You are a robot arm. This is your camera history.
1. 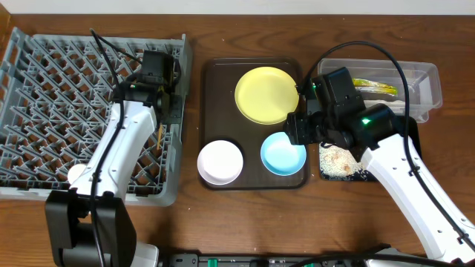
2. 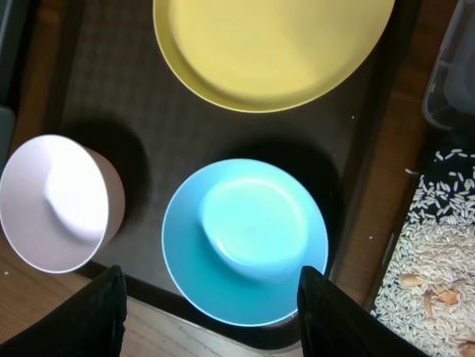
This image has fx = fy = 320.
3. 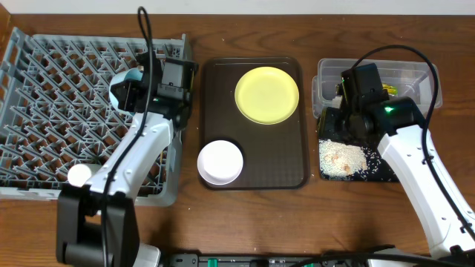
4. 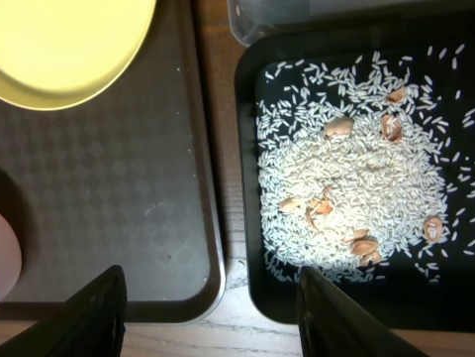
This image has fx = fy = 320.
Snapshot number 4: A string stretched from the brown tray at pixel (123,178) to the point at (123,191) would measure 1.0 cm.
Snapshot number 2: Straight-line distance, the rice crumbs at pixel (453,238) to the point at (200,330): 21.6 cm.
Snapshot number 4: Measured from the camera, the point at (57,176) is 26.1 cm away.
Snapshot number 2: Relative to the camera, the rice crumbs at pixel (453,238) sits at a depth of 24.3 cm.
